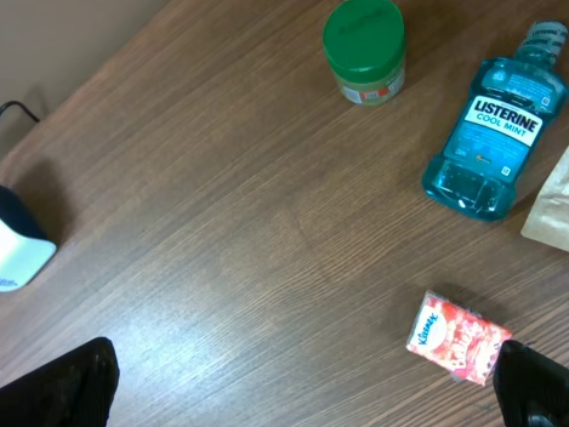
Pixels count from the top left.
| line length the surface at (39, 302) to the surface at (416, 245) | 453 millimetres |
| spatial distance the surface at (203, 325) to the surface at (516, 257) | 318 millimetres |
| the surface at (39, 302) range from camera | 498 millimetres |
